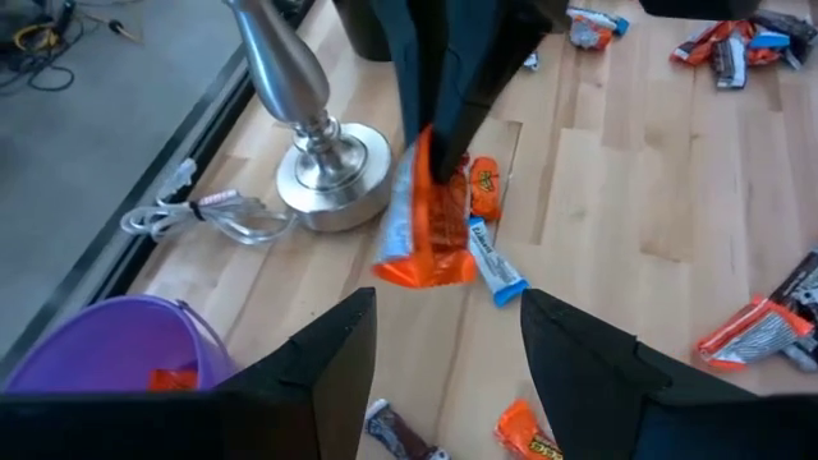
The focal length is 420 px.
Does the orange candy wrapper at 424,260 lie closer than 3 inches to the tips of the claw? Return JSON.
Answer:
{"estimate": true}
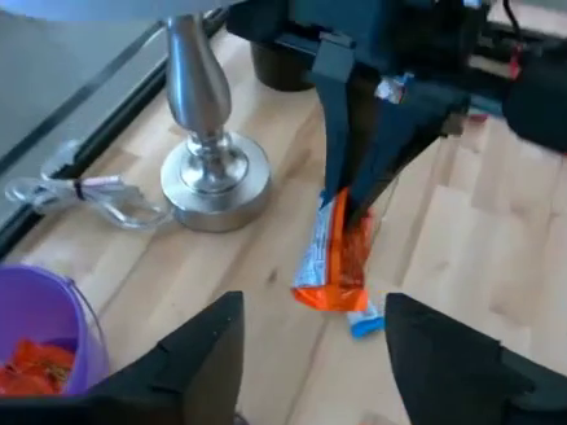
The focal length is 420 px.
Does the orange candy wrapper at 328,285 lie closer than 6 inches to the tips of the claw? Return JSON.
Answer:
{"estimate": true}
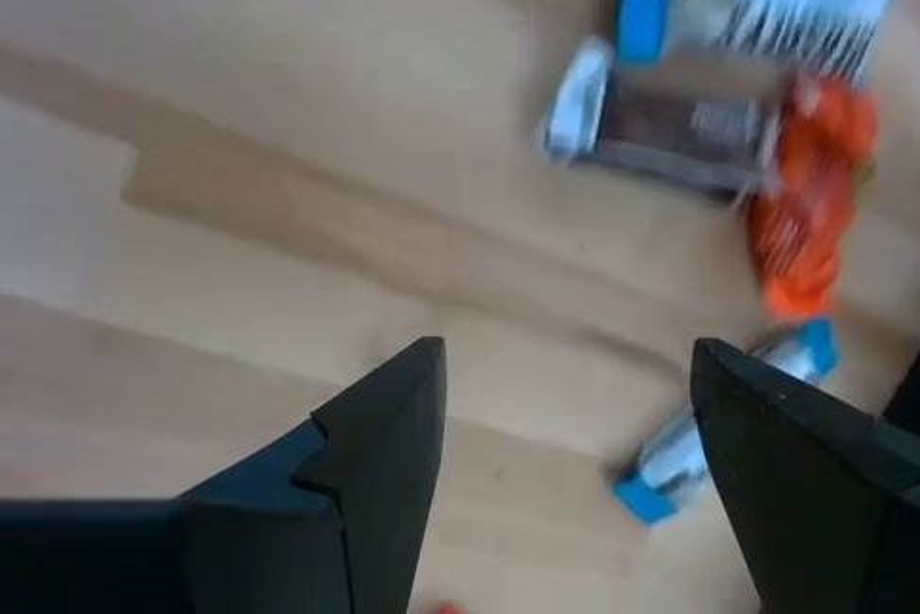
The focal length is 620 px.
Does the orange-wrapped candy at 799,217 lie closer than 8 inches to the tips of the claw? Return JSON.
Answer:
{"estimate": true}
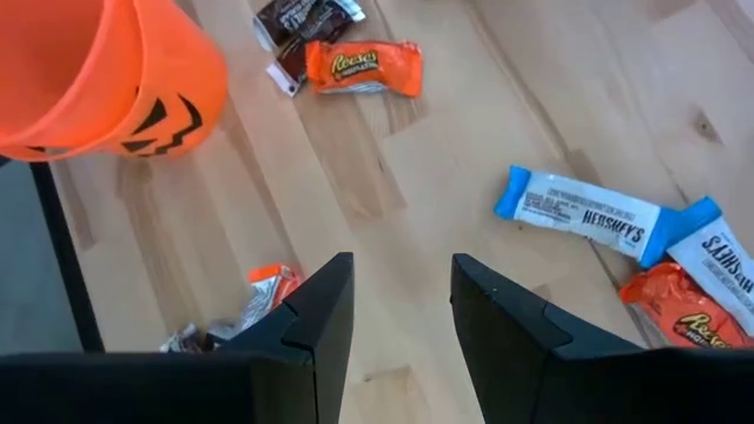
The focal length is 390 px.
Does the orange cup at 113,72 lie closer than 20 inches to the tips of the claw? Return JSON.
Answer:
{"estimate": true}
